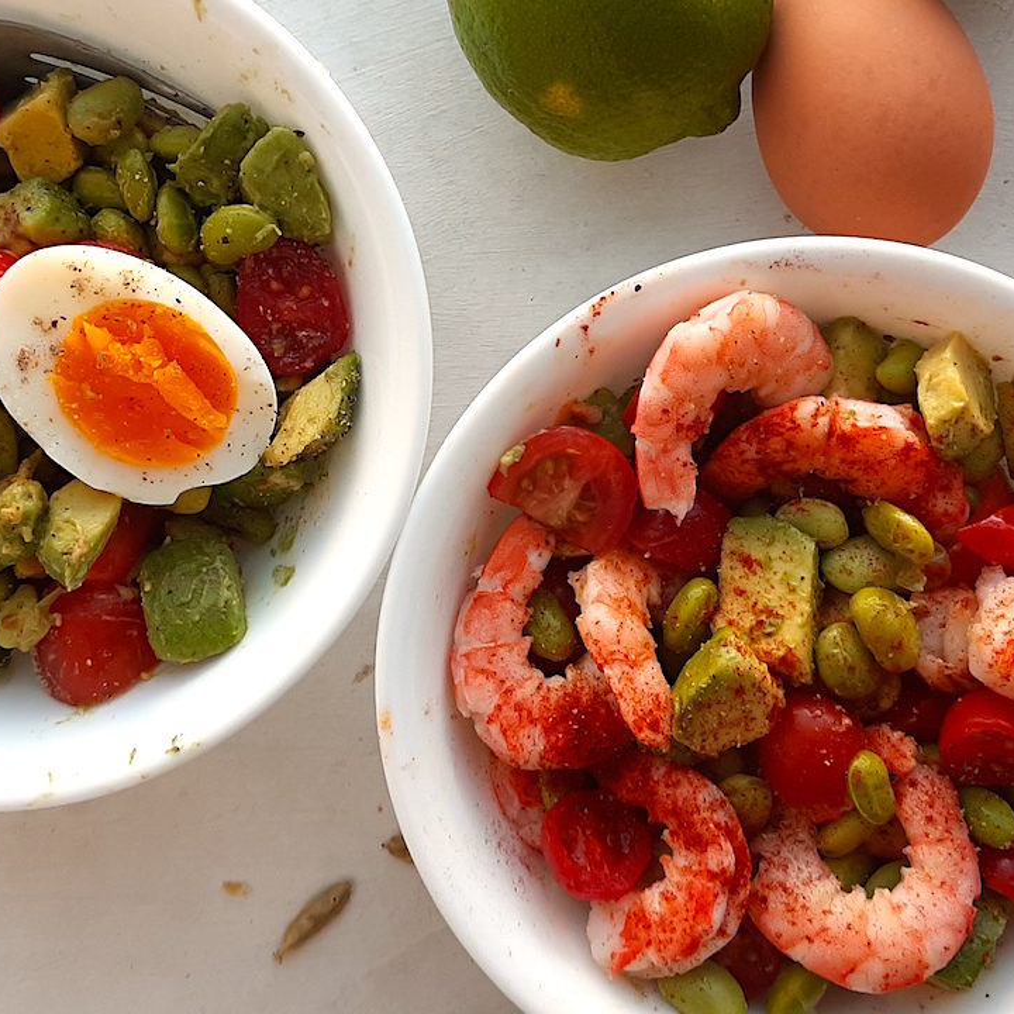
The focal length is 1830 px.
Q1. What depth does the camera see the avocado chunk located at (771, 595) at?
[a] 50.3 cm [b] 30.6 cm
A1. b

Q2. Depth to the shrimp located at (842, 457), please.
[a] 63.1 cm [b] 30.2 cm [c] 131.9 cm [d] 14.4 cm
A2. b

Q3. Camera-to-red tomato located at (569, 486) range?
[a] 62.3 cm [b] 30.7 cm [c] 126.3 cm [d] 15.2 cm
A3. b

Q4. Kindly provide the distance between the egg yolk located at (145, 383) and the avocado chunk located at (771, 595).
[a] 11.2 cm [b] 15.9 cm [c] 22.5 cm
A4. a

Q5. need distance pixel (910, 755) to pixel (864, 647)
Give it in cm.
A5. 2.0 cm

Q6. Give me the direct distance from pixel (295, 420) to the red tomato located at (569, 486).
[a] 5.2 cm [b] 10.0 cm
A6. a

